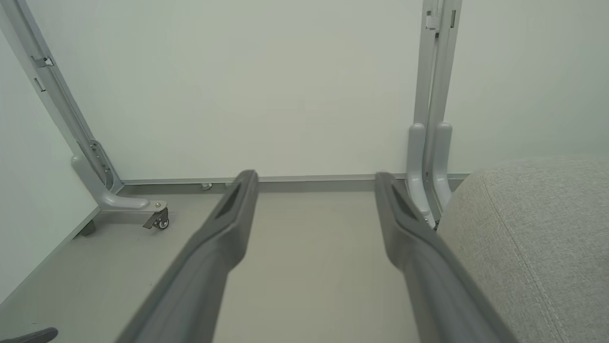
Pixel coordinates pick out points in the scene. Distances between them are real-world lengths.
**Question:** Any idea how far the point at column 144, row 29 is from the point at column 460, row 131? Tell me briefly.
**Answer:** Close to 32.4 inches.

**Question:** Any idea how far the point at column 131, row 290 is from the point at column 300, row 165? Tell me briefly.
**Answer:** Close to 20.9 inches.

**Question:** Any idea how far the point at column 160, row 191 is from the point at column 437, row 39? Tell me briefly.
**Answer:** Close to 37.6 inches.

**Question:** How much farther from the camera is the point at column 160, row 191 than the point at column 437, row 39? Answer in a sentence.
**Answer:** Depth difference is 15.3 inches.

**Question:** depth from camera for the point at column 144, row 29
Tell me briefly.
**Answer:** Estimated at 27.0 inches.

